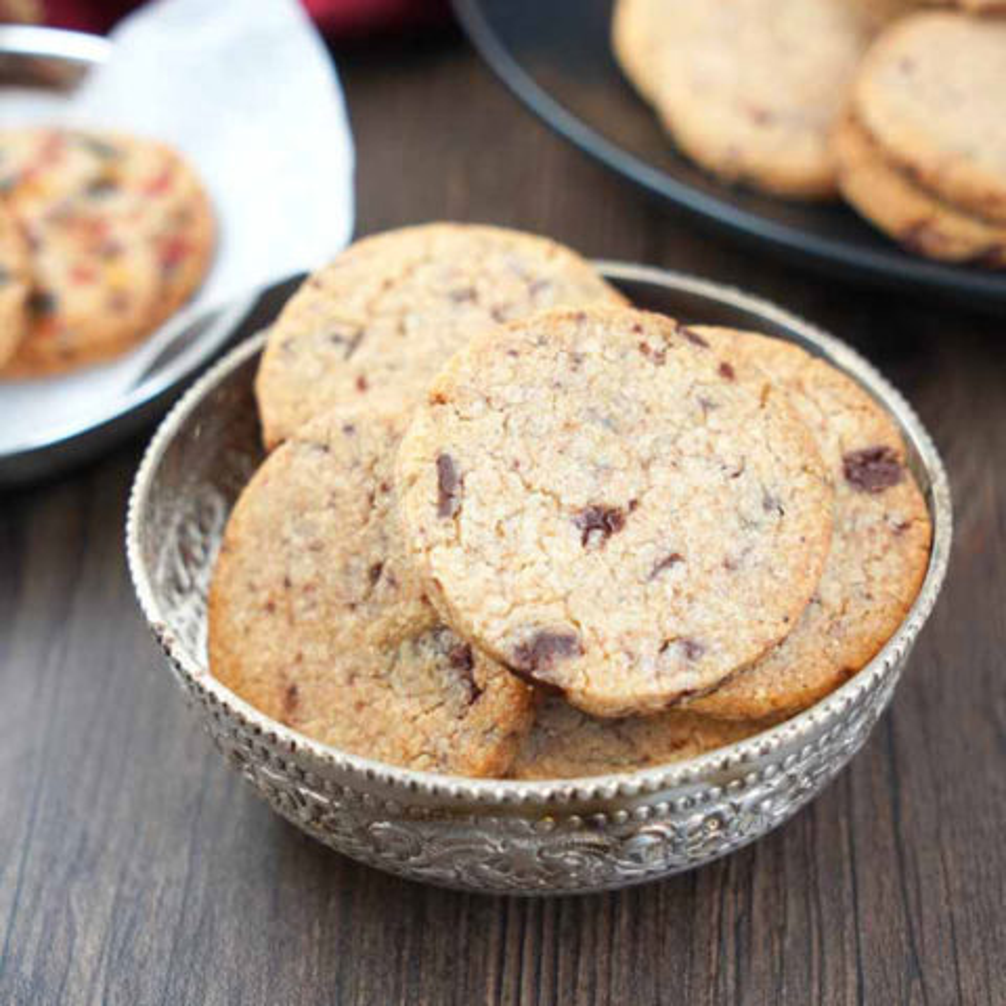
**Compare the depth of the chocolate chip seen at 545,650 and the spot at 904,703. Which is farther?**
Looks like the spot at 904,703.

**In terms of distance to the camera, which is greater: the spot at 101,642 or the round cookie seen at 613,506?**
The spot at 101,642 is the more distant one.

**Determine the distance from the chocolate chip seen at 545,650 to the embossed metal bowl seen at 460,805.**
They're about 2.7 centimetres apart.

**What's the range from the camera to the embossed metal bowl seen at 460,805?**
Looks like 32.1 centimetres.

